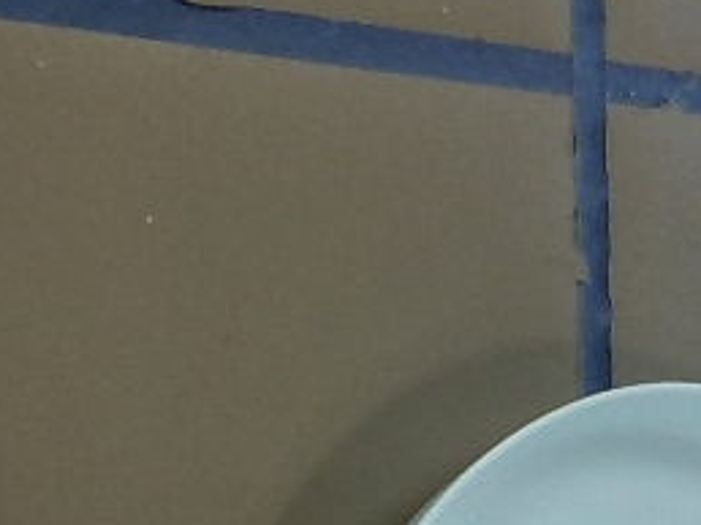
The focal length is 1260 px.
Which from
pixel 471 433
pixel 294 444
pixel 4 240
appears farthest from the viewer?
pixel 471 433

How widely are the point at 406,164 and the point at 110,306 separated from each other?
0.243ft

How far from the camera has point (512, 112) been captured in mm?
290

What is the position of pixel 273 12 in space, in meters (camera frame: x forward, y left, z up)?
(0.262, 0.016, 0.051)

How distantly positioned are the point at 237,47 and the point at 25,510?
3.98 inches

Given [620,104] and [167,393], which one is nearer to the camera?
[167,393]

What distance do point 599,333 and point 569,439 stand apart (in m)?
0.035

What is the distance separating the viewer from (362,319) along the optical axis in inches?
10.43

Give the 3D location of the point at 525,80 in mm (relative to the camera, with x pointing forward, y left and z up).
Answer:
(292, -39, 41)

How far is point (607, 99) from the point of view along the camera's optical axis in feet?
0.995

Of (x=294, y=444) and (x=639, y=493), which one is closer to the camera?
(x=294, y=444)

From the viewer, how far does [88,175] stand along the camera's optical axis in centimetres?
23.9

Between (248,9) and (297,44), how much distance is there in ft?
0.042

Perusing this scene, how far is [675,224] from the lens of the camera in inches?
12.18

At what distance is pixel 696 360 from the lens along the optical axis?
1.012ft

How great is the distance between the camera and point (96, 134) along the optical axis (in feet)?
0.789

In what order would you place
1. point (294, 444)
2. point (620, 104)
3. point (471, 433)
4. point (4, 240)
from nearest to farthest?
point (4, 240) → point (294, 444) → point (471, 433) → point (620, 104)

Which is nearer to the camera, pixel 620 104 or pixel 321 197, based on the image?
pixel 321 197

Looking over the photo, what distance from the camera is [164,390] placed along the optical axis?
0.241 meters

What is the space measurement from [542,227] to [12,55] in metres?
0.124

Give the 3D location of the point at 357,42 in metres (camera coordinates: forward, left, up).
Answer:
(0.271, -0.001, 0.047)

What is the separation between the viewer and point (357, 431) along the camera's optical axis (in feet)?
0.857

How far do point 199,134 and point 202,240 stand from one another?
0.84 inches
